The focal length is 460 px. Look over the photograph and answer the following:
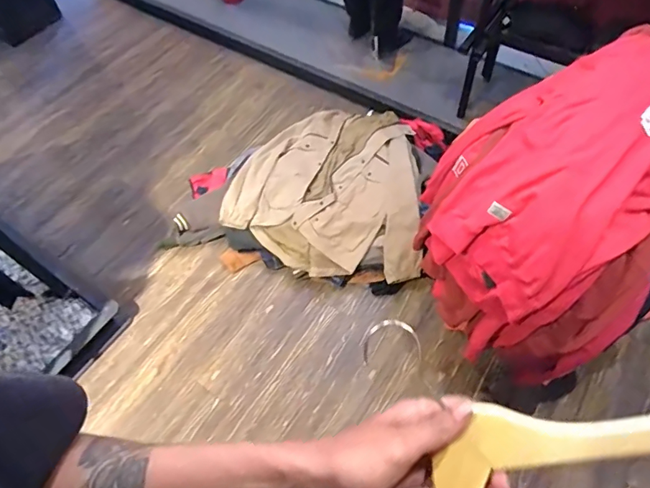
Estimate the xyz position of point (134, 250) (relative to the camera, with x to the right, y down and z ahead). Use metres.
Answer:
(-0.727, 0.025, 1.827)

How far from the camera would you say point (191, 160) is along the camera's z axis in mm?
2031

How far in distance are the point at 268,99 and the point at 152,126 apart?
0.555 metres

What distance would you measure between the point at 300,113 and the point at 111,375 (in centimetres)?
130.2

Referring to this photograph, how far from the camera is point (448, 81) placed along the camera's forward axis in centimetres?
207.2

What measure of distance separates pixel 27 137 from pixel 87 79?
38.2 centimetres

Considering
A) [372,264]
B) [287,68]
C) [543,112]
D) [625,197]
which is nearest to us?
[625,197]

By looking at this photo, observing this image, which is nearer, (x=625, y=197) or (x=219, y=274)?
(x=625, y=197)

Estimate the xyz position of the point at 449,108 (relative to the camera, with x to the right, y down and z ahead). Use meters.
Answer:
(0.567, -0.615, 2.081)

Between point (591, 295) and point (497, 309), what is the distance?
19.3 centimetres

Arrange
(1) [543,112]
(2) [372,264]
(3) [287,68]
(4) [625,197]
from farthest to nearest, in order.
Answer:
(3) [287,68]
(2) [372,264]
(1) [543,112]
(4) [625,197]

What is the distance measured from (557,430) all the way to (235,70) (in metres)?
2.155

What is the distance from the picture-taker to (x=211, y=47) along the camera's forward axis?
220.3 cm

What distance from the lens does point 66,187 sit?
1.955 meters

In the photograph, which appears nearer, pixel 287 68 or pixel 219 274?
pixel 219 274

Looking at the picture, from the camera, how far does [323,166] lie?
1.702m

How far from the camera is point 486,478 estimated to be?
0.327 m

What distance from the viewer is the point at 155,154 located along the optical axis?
2.029m

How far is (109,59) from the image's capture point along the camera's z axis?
231.5 cm

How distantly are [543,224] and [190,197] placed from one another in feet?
4.350

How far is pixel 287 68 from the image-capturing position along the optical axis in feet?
6.948

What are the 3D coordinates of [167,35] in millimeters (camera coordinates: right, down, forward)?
(-763, -1010, 2302)

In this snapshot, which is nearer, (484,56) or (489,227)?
(489,227)
